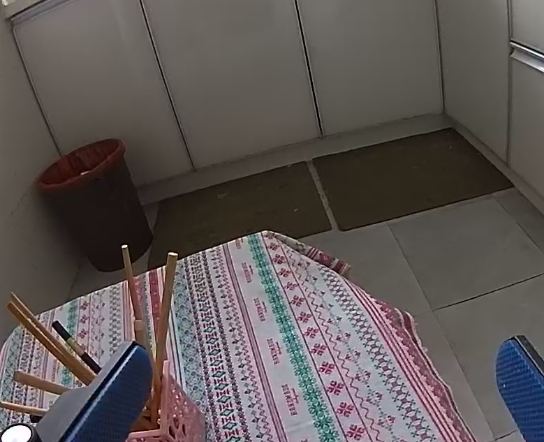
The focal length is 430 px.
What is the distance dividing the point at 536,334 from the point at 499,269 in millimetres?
183

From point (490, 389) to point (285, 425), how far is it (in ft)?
1.34

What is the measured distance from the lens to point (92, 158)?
115.3cm

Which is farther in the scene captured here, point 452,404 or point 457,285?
point 457,285

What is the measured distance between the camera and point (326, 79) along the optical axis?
1.16 m

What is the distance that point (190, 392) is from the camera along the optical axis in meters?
0.45

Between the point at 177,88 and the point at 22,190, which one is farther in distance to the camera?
the point at 177,88

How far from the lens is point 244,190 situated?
4.196 ft

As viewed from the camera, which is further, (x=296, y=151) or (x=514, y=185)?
(x=296, y=151)

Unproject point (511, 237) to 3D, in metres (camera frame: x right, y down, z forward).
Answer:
(0.536, 0.037, 0.862)

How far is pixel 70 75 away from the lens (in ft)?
3.54

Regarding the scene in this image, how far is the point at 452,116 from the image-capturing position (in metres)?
1.19

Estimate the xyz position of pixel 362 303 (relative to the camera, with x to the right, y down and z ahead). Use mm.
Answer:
(107, 100, 505)

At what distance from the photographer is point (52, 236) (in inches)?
42.44

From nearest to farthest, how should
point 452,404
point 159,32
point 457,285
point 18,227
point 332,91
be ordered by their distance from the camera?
point 452,404 → point 457,285 → point 18,227 → point 159,32 → point 332,91

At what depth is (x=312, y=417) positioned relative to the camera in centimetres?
39.0

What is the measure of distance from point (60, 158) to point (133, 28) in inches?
17.75

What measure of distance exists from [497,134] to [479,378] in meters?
0.62

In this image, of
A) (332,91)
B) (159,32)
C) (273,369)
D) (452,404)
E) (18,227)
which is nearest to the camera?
(452,404)

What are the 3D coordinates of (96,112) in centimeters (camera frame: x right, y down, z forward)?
(-51.6, -31.2, 115.0)

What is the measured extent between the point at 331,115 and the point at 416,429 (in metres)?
1.02

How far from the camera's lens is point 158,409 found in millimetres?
348

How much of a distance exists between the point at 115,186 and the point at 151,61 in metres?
0.35
